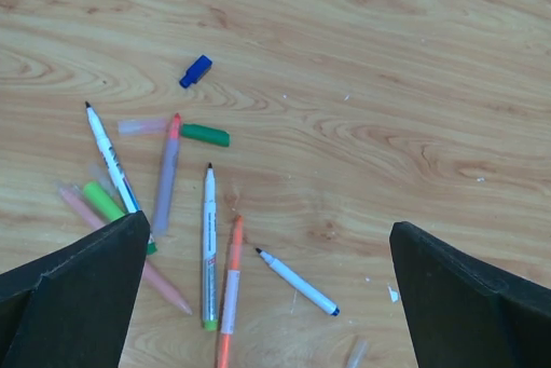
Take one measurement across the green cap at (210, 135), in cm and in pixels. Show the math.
True span ≈ 4.1 cm
Opposite edges: (181, 128), (228, 140)
Apparent span = √((228 − 181)² + (140 − 128)²) = 49 px
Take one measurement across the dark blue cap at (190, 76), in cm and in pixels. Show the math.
True span ≈ 3.4 cm
Opposite edges: (181, 86), (208, 59)
Apparent span = √((208 − 181)² + (86 − 59)²) = 38 px
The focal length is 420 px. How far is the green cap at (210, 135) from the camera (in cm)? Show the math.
Depth = focal length × true span / apparent span = 420 × 4.1 / 49 = 35.1 cm
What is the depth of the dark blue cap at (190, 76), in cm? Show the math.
Depth = focal length × true span / apparent span = 420 × 3.4 / 38 = 37.6 cm
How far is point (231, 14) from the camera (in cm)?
40.6
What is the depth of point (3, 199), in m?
0.314
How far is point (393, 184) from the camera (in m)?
0.406
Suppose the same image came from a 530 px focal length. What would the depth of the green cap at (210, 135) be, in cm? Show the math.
Depth = focal length × true span / apparent span = 530 × 4.1 / 49 = 44.3 cm
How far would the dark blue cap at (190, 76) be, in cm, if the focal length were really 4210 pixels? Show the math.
Depth = focal length × true span / apparent span = 4210 × 3.4 / 38 = 376.7 cm
